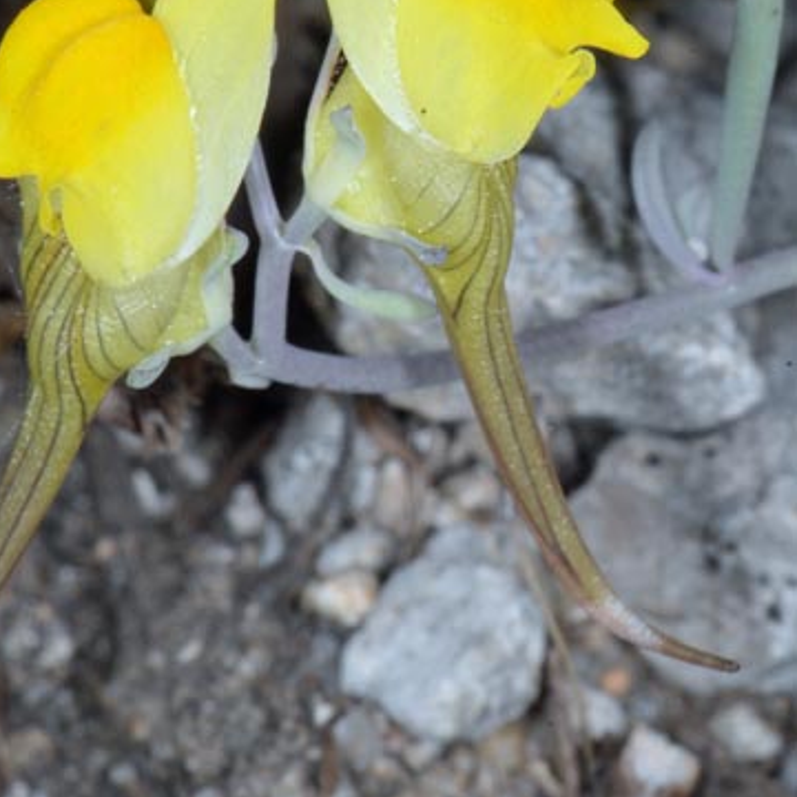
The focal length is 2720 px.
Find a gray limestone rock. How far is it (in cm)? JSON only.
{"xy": [565, 291], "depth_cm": 10.6}
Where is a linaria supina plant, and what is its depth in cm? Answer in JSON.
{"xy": [375, 145], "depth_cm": 8.9}
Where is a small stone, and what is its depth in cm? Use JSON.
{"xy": [450, 643], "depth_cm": 10.4}
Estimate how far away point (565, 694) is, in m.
0.104
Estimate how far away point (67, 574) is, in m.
0.110
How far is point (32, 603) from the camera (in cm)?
10.9
